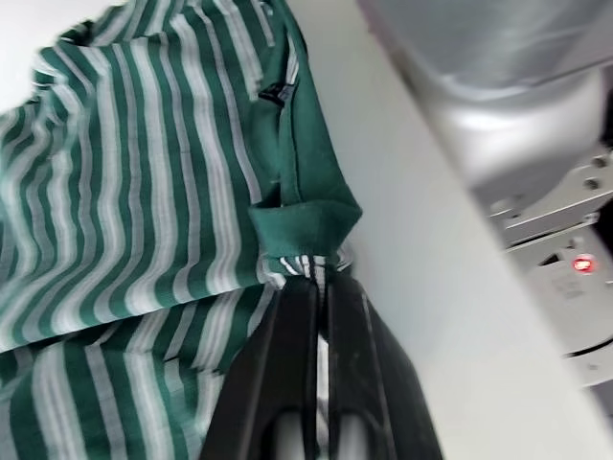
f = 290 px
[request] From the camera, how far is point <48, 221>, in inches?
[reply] 6.9in
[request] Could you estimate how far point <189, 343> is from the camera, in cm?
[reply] 12.4cm
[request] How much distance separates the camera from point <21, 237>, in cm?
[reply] 17.3cm
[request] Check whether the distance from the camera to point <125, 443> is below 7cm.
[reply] no
